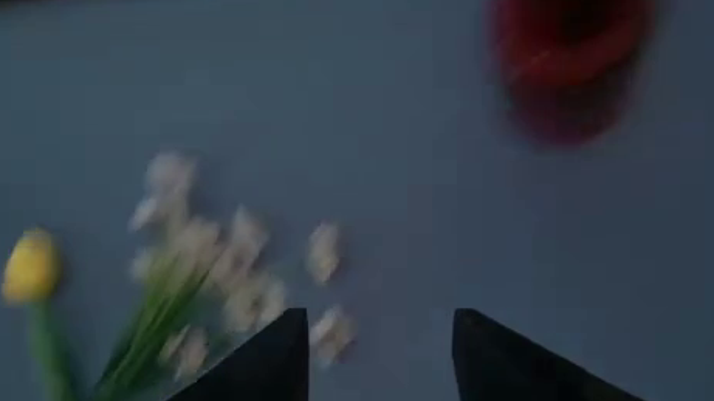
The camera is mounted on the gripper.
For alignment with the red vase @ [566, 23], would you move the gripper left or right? Right.
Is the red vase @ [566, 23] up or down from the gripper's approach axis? Up.
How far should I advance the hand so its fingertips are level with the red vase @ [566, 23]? 9.7cm.
